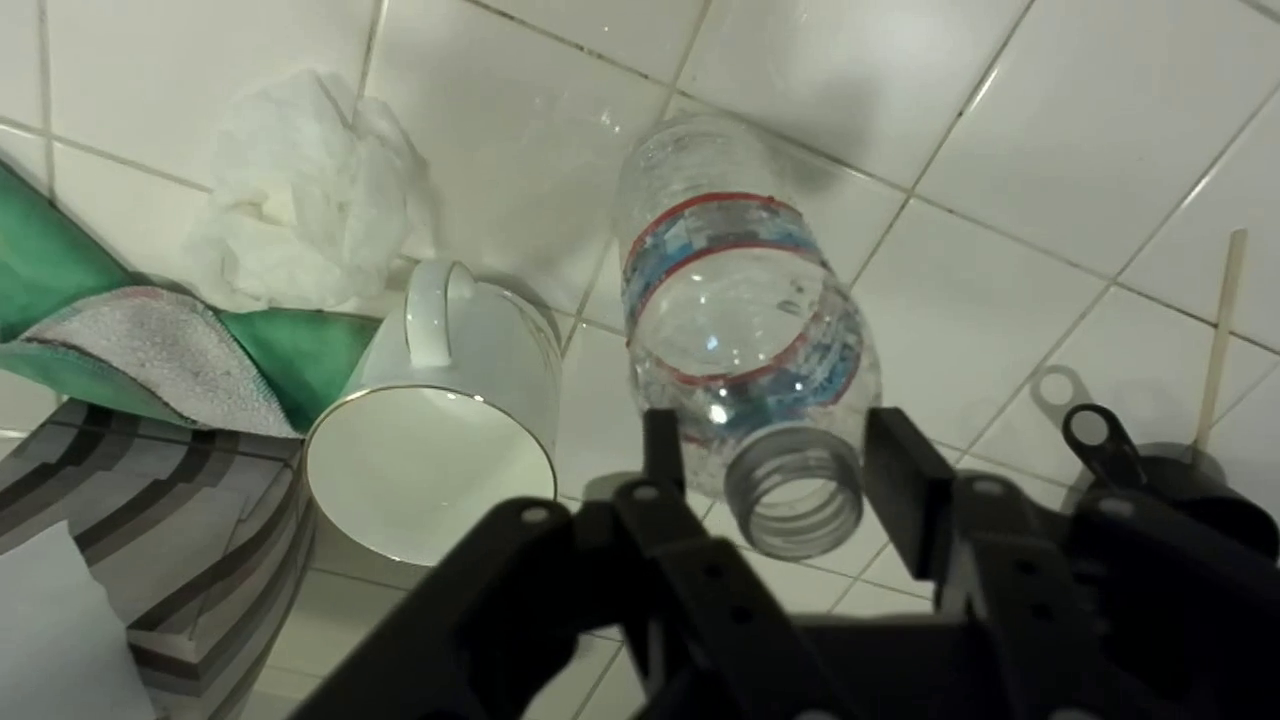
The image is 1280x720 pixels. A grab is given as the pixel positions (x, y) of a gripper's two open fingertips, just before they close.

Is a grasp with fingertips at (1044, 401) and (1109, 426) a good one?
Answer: No

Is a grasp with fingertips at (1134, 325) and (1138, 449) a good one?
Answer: No

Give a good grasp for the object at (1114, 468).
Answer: [[1035, 439], [1121, 391]]

